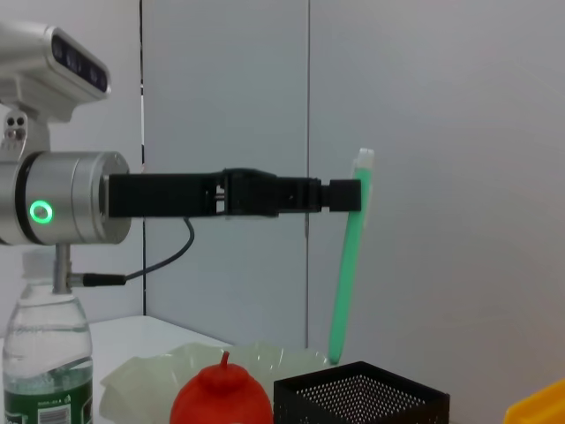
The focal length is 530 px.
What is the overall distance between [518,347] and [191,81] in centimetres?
58.6

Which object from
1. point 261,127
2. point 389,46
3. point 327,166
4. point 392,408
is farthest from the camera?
point 261,127

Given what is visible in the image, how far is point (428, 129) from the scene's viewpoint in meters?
0.523

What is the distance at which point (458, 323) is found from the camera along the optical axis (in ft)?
1.672

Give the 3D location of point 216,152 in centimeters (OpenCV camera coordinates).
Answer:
(-10.5, -8.9, 77.8)

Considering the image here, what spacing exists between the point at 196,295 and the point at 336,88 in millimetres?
404

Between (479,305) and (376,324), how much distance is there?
0.404 feet

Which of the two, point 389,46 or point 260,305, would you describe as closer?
point 389,46

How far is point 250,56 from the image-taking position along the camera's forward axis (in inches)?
28.10

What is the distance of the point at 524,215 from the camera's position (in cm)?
46.0

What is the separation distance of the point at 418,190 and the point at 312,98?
18.2cm

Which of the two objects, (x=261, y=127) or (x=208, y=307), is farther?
(x=208, y=307)

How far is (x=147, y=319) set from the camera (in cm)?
91.1

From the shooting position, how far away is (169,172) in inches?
34.47

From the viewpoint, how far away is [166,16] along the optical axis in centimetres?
85.7

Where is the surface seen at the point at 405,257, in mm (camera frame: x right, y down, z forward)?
(120, 45, 549)

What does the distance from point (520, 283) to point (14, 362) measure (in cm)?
40.0

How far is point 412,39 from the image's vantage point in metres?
0.532

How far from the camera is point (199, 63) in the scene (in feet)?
2.624

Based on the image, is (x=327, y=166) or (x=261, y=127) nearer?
(x=327, y=166)

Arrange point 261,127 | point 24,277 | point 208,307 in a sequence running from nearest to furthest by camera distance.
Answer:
point 24,277, point 261,127, point 208,307

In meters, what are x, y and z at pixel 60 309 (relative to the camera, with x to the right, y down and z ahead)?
(-0.161, 0.068, 0.381)

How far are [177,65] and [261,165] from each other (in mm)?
257
